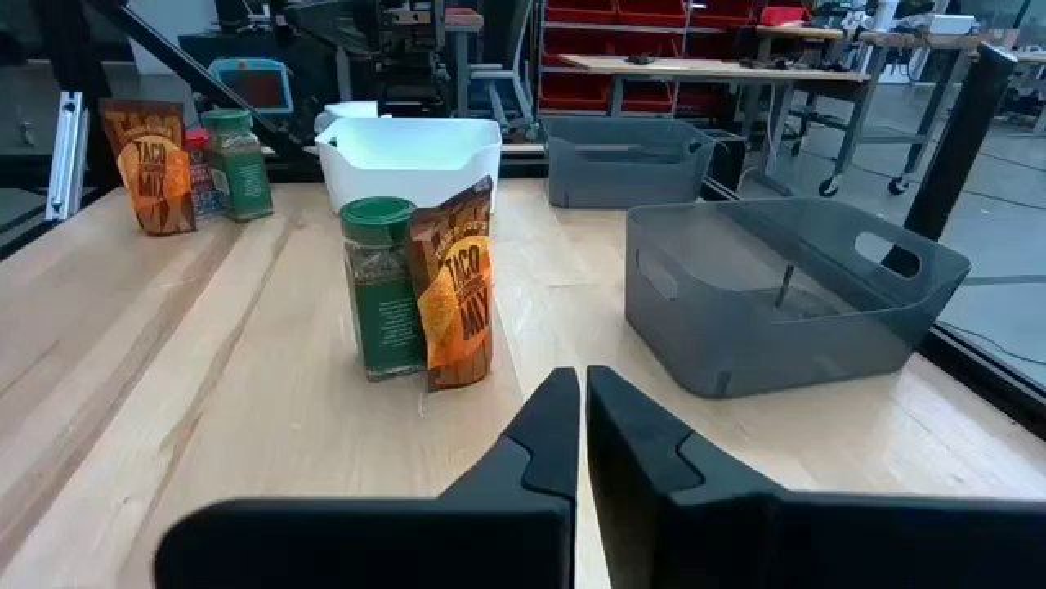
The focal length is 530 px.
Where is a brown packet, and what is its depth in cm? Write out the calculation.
Position in the image: (143, 123)
Edge pixels: (141, 102), (158, 235)
Apparent size = sqrt((158 - 141)**2 + (235 - 102)**2) = 134 px
Real size ~ 12.4 cm
Distance = focal length * real size / apparent size = 530 * 12.4 / 134 = 49.0 cm
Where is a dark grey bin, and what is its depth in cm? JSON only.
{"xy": [811, 336], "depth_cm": 31.1}
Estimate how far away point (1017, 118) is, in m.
4.949
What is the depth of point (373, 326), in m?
0.321
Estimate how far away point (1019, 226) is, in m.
3.028
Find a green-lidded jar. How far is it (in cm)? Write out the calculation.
Position in the image: (389, 341)
Edge pixels: (376, 196), (389, 374)
Apparent size = sqrt((389 - 376)**2 + (374 - 196)**2) = 178 px
Real size ~ 11.1 cm
Distance = focal length * real size / apparent size = 530 * 11.1 / 178 = 33.1 cm
